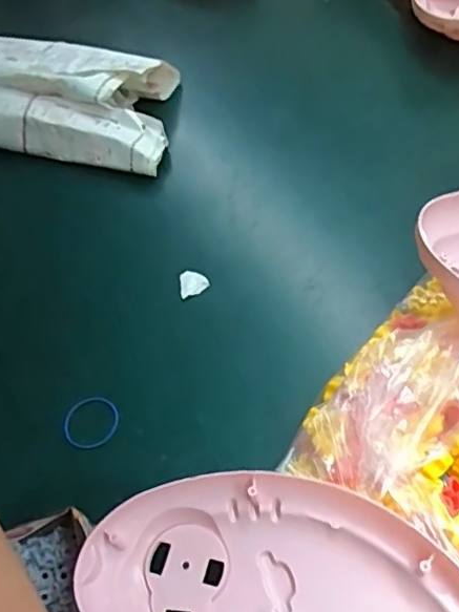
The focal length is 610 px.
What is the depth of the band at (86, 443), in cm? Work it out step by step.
Endpoints: (62, 423), (119, 423)
Physical size ≈ 4.6 cm
Apparent size = 119 - 62 = 57 px
Depth = focal length · physical size / apparent size = 610 · 4.6 / 57 = 49.2 cm
